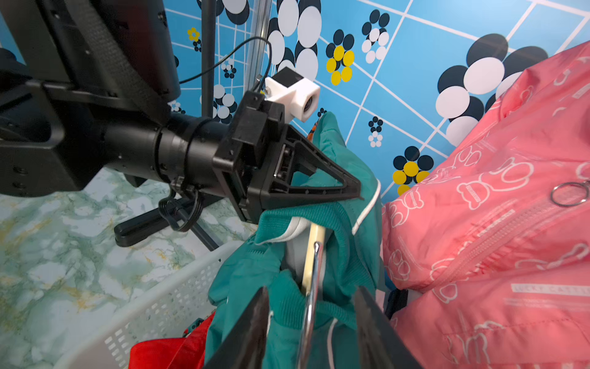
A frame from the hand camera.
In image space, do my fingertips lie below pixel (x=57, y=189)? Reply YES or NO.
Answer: YES
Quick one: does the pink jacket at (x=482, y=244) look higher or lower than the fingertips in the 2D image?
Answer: higher
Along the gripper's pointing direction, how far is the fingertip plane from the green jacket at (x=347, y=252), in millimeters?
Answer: 52 mm
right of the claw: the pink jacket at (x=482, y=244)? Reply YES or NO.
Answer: YES
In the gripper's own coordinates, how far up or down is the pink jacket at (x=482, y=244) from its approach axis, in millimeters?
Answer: 65 mm down
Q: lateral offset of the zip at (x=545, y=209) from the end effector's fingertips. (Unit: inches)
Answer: 8.0 in right
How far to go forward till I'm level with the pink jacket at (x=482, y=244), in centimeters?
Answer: 10.5 cm
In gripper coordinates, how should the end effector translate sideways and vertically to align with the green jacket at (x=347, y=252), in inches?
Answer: 1.2 in right; 1.0 in down
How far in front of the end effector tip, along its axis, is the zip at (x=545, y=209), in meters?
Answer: 0.085 m
